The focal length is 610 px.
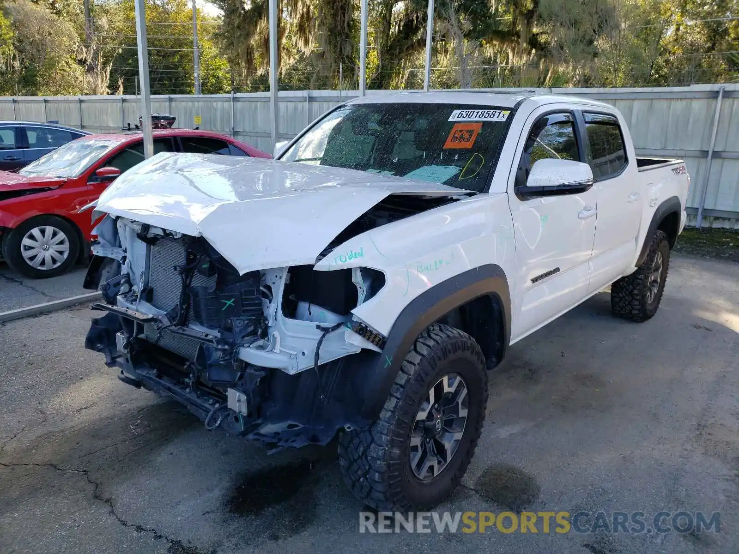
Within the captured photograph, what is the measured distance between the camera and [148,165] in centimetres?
369

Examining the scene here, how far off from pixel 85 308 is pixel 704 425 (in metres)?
5.41

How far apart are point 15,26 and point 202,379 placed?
3667 cm

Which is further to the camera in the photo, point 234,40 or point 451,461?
point 234,40

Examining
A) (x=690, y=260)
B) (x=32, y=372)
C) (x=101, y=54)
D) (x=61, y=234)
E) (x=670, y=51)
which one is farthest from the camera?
(x=101, y=54)

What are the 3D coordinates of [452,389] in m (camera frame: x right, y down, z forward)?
(0.40, 0.55, 2.98)

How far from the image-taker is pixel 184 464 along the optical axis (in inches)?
133

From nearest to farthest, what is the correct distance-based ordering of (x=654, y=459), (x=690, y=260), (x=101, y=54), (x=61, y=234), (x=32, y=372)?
(x=654, y=459)
(x=32, y=372)
(x=61, y=234)
(x=690, y=260)
(x=101, y=54)

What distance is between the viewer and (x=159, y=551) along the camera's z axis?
2.69 metres

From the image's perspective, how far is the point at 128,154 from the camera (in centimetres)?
762

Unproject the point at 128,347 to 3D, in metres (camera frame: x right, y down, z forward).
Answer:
(-1.26, 0.37, 3.19)

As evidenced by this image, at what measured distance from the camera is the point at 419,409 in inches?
110

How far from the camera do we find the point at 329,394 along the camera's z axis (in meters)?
2.63

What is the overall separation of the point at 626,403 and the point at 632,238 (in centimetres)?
153

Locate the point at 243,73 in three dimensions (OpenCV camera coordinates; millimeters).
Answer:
(-4594, -7427, 22312)

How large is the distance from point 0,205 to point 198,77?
20345 mm

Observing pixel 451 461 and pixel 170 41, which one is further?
pixel 170 41

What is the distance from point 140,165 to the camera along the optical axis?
12.2ft

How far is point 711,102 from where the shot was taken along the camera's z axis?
9898mm

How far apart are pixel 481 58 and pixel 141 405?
15785 mm

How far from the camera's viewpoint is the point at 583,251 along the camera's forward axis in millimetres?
4234

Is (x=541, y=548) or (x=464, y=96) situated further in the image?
(x=464, y=96)

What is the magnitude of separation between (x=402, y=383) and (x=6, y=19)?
119 feet
